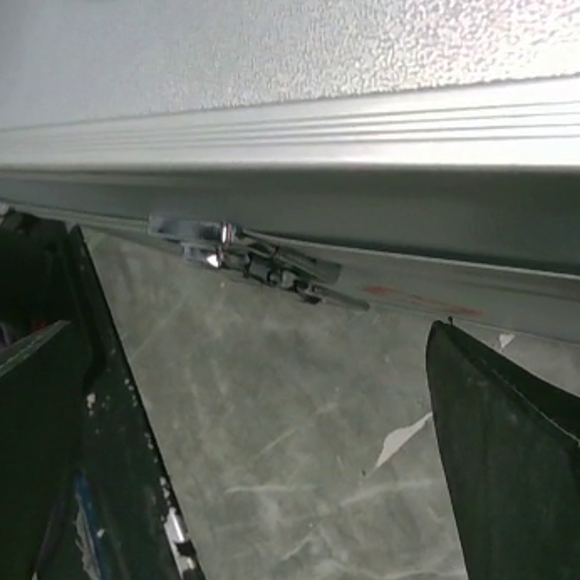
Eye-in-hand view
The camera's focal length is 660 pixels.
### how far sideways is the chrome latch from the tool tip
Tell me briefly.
About 0.8 cm left.

